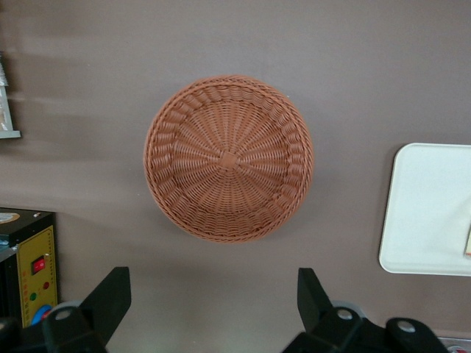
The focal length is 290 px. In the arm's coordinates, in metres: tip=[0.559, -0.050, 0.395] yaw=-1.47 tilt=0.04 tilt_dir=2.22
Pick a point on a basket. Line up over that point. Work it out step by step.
Basket: pixel (229, 154)
Where the gripper would land: (236, 170)
Gap right in the image: about -0.011 m
Gap up in the image: about 0.030 m
Image right, in the arm's axes = (cos(yaw), sin(yaw)) = (cos(-1.47), sin(-1.47)) = (0.101, -0.995)
Image up, in the arm's axes = (-sin(yaw), cos(yaw)) = (0.995, 0.101)
Move = gap right * image right + gap up * image up = -0.011 * (0.101, -0.995) + 0.030 * (0.995, 0.101) = (0.029, 0.014) m
New position = tip + move = (0.559, -0.050) + (0.029, 0.014) = (0.588, -0.036) m
Distance to move = sqrt(0.029^2 + 0.014^2) = 0.032 m
Lined up already (within 0.02 m)? 0.032 >= 0.02, so no
